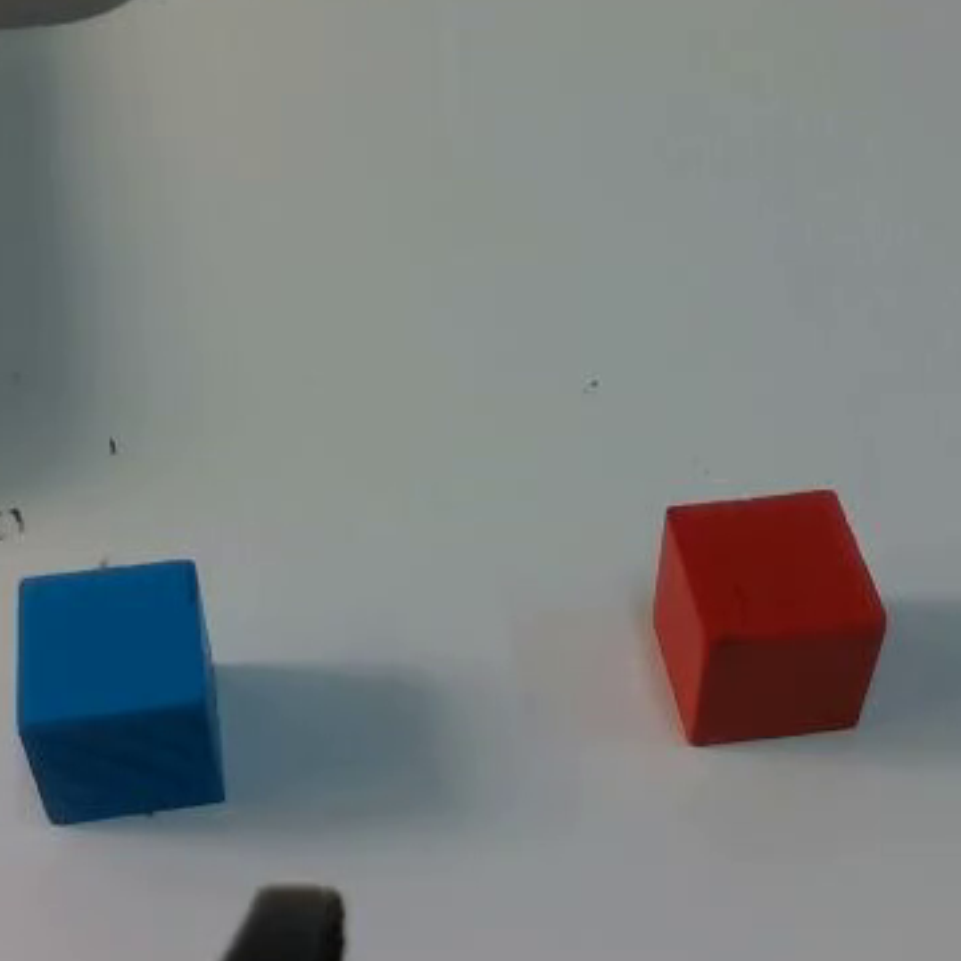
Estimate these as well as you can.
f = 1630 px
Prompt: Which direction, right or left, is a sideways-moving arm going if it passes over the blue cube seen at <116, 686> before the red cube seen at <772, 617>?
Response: right

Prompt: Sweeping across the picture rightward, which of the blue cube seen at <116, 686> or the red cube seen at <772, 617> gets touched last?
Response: the red cube

